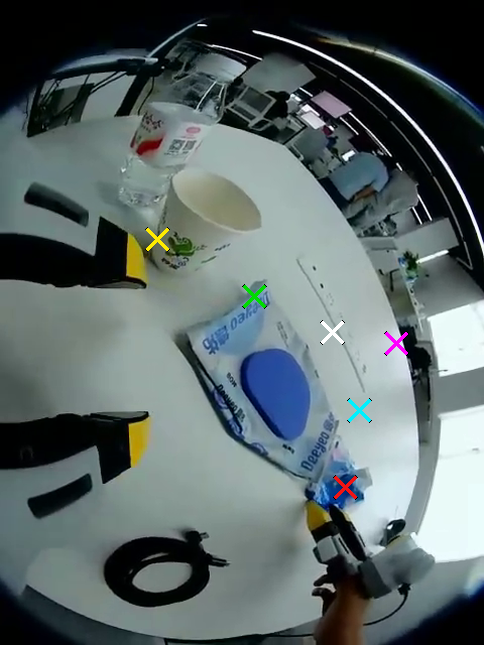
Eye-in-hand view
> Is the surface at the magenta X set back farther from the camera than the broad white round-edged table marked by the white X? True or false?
True
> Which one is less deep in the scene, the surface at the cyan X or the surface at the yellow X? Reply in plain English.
Checking the surface at the cyan X against the surface at the yellow X, the one with less depth is the surface at the yellow X.
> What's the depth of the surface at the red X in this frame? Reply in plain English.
The surface at the red X appears at a camera distance of 0.238m.
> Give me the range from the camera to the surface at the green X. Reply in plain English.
The surface at the green X appears at a camera distance of 0.198m.
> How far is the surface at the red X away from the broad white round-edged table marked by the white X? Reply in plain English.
As the crow flies, the surface at the red X to the broad white round-edged table marked by the white X is 0.254m.
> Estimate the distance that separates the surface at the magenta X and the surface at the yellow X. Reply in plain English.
A straight line from the surface at the magenta X to the surface at the yellow X would be 0.875m long.
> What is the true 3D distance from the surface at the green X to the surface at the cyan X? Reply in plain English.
Taking depth into account, the surface at the green X and the surface at the cyan X are 0.313m apart.
